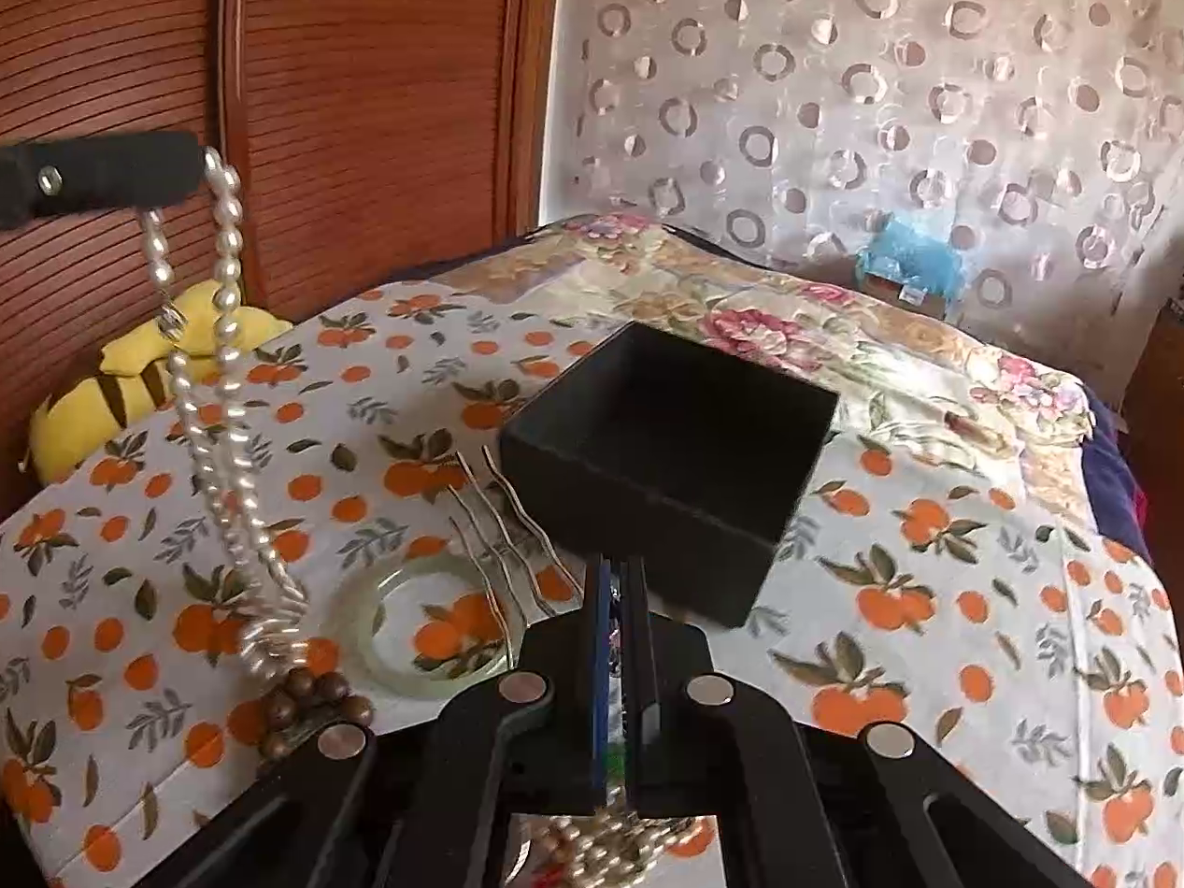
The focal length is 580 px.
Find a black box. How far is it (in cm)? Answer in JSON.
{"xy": [676, 453], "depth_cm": 32.9}
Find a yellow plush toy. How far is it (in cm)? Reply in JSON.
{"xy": [136, 390], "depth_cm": 48.1}
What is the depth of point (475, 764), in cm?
6.1
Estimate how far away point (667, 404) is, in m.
0.333
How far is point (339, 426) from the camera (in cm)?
32.2
